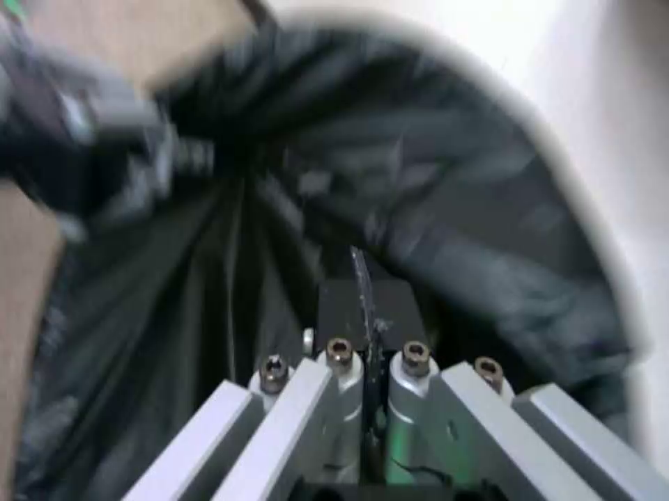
Estimate depth: the spot at pixel x=652, y=355. (Unit: centimetres)
Answer:
42.2
